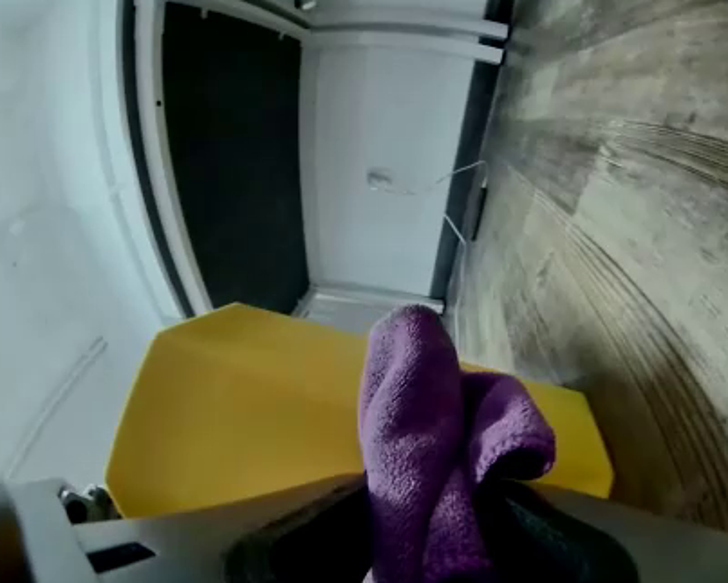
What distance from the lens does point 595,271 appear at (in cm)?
17.1

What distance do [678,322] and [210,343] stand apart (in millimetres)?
252

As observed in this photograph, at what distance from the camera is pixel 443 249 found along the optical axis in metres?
1.22

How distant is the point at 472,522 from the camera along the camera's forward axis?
0.06 m

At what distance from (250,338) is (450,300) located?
42.01 inches

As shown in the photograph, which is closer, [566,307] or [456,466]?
[456,466]

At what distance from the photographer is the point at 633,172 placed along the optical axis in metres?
0.14

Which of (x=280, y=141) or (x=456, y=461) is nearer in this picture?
(x=456, y=461)

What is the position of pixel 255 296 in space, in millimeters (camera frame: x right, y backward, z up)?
(-390, -993, -12)

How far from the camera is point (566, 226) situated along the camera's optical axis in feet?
0.77

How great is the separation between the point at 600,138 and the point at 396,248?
1.10 meters

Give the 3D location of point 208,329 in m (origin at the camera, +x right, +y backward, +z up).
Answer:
(-0.094, -0.160, -0.020)

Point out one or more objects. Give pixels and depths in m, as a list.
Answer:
- cloth (412, 455): 0.076 m

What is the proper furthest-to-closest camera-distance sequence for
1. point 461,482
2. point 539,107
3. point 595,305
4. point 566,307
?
point 539,107 > point 566,307 > point 595,305 > point 461,482

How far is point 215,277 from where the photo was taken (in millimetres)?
769

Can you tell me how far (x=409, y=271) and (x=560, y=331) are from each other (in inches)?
44.61

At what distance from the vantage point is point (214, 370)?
0.13m

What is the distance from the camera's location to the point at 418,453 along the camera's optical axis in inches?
3.00
